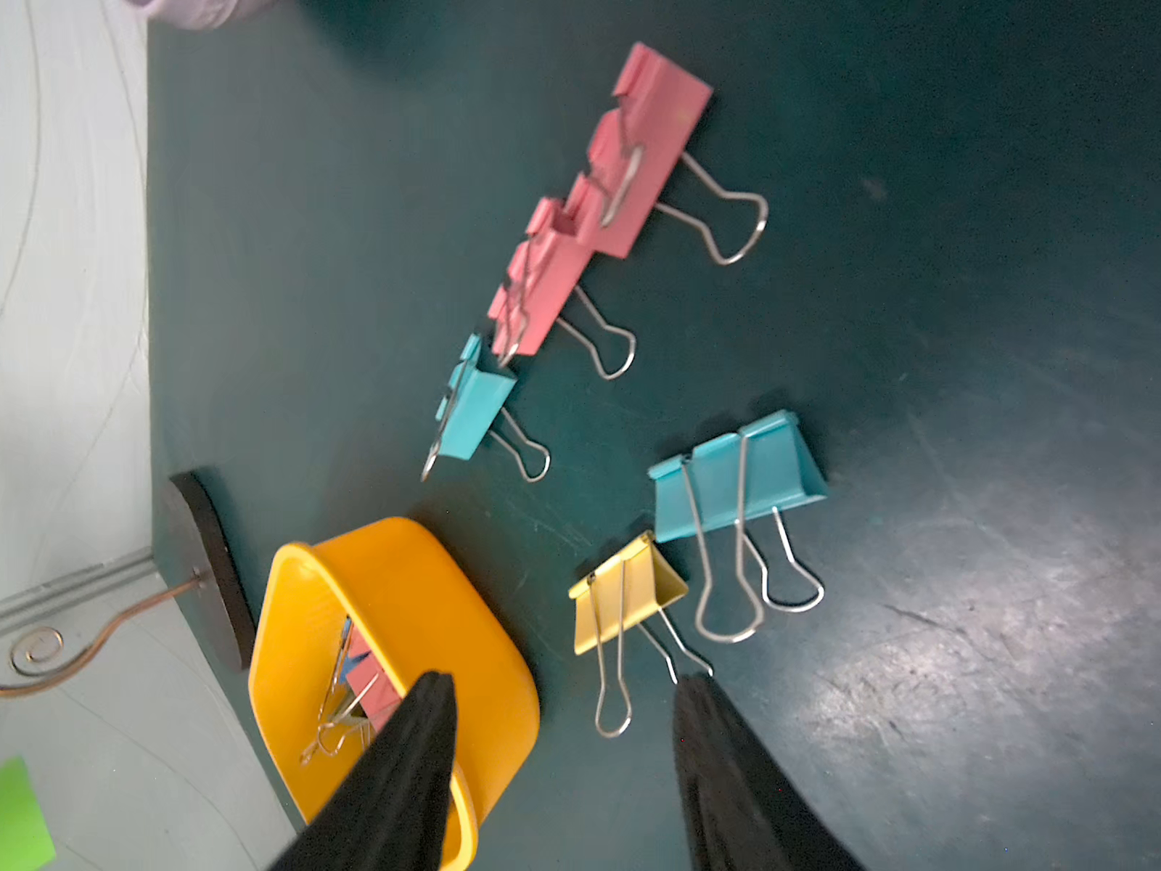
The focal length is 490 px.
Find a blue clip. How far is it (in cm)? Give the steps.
Pixel: (749, 476)
Endpoints: (710, 440), (783, 610)
Apparent span = √((783 - 710)² + (610 - 440)²) = 185 px
Real span ≈ 6.0 cm
Distance = focal length × real span / apparent span = 490 × 6.0 / 185 = 15.9 cm
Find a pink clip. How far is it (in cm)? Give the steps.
Pixel: (633, 155)
Endpoints: (594, 135), (670, 172)
Apparent span = √((670 - 594)² + (172 - 135)²) = 85 px
Real span ≈ 2.7 cm
Distance = focal length × real span / apparent span = 490 × 2.7 / 85 = 15.6 cm
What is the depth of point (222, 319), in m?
0.386
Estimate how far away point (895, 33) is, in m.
0.116
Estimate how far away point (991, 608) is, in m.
0.131
